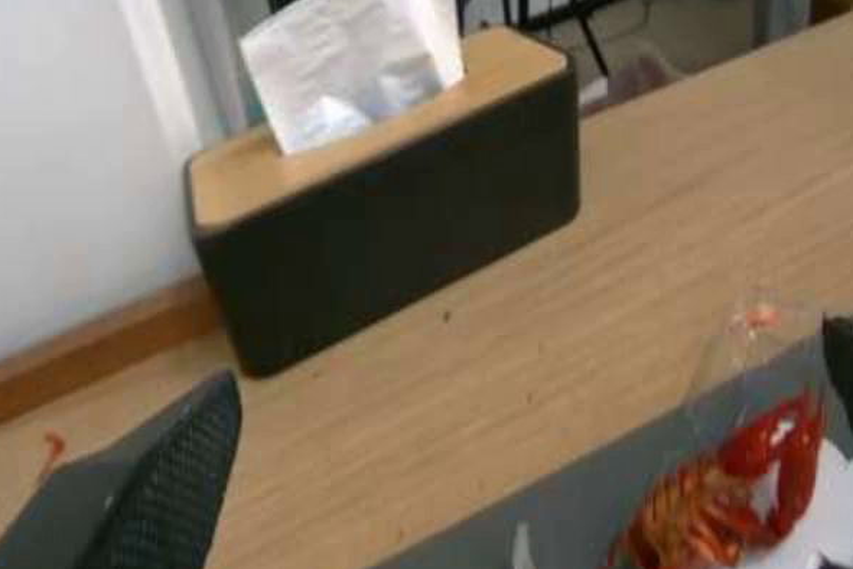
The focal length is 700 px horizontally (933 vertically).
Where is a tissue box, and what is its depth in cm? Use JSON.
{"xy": [318, 240], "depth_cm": 39.1}
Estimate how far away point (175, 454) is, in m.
0.096
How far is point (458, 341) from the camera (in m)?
0.407
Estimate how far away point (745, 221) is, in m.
0.438
